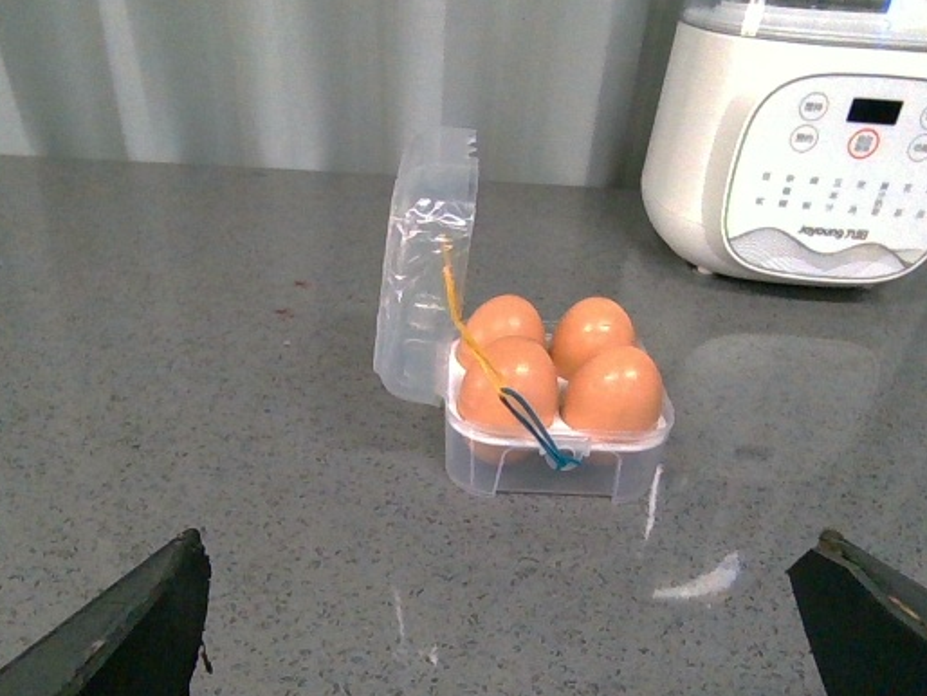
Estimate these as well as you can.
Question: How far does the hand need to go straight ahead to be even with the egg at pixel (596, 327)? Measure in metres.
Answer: Approximately 0.23 metres.

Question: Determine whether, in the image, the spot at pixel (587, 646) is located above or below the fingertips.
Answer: Below.

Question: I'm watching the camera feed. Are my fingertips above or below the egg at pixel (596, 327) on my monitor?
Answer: Below.

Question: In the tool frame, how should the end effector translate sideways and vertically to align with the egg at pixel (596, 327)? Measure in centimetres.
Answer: 7 centimetres right; 7 centimetres down.

